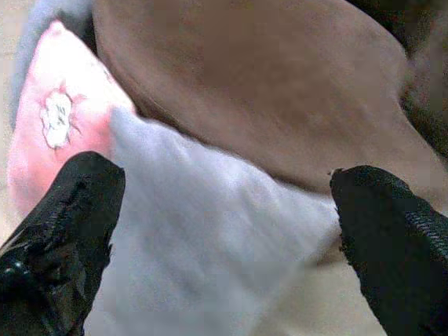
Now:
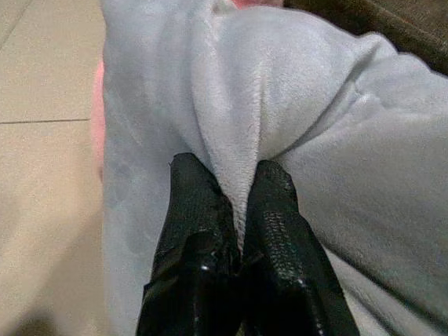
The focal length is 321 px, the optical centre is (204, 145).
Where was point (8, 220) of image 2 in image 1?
out of view
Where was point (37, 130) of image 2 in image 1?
out of view
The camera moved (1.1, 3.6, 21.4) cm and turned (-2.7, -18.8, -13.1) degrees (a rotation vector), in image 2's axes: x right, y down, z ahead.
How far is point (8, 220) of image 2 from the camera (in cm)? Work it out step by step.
In image 1: out of view, so can't triangulate
Estimated depth ~ 52.2 cm
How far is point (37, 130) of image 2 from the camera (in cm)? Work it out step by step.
In image 1: out of view, so can't triangulate
Estimated depth ~ 65.1 cm
